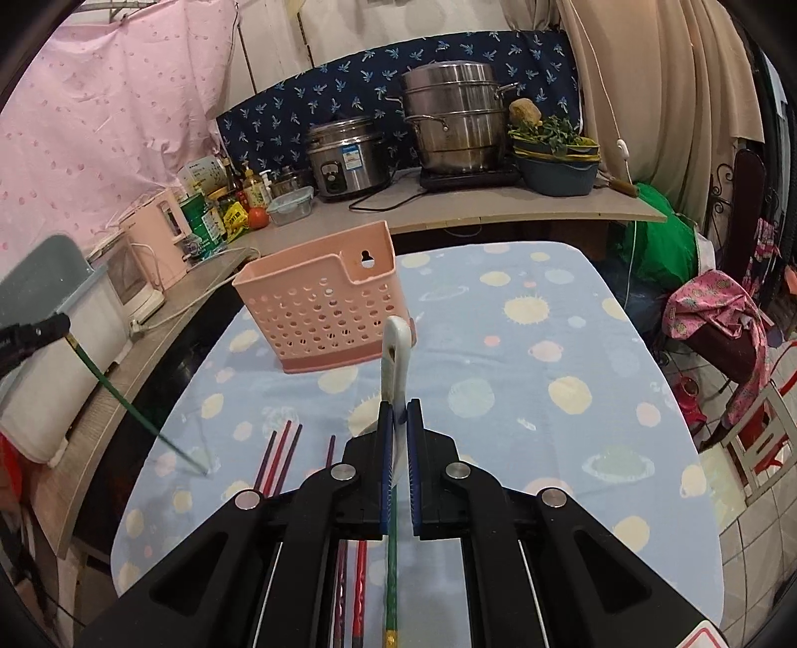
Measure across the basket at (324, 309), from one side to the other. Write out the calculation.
Actual size ≈ 15.8 cm
Edges: (306, 243), (343, 365)
Size in the image = sqrt((343 - 306)^2 + (365 - 243)^2) = 127 px
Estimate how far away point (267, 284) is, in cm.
30.8
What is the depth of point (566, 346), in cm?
32.0
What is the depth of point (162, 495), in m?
0.266
